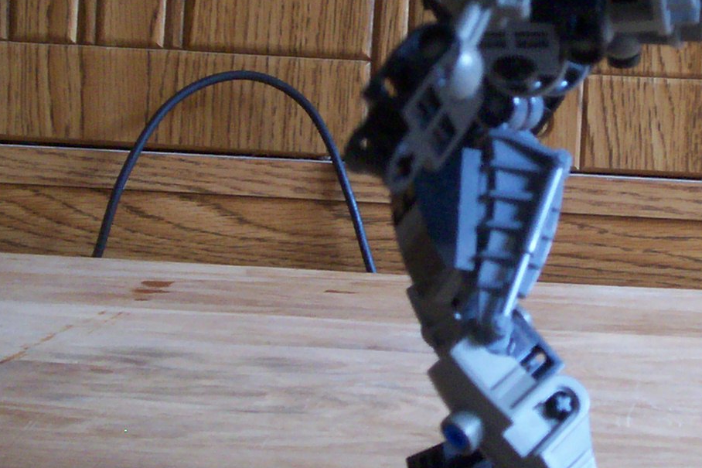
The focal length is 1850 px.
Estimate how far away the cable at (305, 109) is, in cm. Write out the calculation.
Opposite edges: (92, 255), (372, 255)
Physical size ≈ 13.5 cm
Size in pixels = 372 - 92 = 280 px
Distance from the camera = focal length * physical size / size in pixels = 1850 * 13.5 / 280 = 89.2 cm
